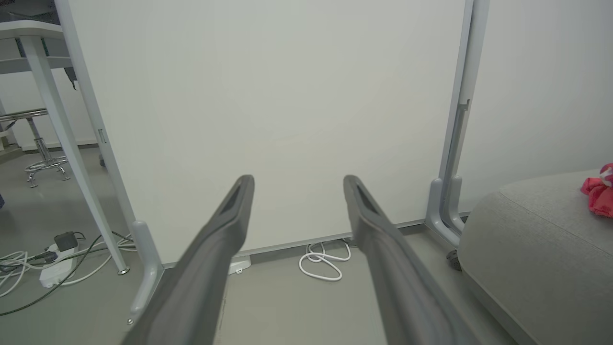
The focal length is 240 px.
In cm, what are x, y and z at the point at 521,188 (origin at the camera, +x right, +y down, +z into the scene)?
(49.2, 5.3, 52.2)

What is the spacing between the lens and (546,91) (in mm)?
766

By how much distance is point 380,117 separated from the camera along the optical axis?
0.694 m

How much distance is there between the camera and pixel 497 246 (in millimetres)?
498

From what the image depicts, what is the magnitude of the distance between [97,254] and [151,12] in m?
0.938

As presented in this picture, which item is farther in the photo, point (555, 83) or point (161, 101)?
point (555, 83)

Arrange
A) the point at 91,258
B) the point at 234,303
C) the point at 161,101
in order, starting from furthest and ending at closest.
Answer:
the point at 91,258 → the point at 234,303 → the point at 161,101

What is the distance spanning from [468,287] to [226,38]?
0.950m

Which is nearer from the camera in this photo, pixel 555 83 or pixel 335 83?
pixel 335 83

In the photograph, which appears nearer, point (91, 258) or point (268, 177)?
point (268, 177)

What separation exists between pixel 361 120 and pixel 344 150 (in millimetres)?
102

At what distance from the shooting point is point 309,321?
61.9 cm

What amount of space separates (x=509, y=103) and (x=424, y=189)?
39.5cm

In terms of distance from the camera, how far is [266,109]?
62.3 centimetres

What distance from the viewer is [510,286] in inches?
18.33

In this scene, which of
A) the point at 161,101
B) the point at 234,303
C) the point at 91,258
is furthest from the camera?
the point at 91,258

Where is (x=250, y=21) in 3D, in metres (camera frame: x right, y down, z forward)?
(-0.132, -0.338, 0.545)

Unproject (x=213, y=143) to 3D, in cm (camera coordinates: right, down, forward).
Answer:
(-25.0, -5.8, 63.0)

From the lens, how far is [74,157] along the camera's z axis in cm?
68.4

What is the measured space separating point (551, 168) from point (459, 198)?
17.37 inches

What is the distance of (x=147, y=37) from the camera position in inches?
20.36

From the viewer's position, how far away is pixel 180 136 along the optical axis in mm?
607

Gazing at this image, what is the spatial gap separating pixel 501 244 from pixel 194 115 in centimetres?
77.1
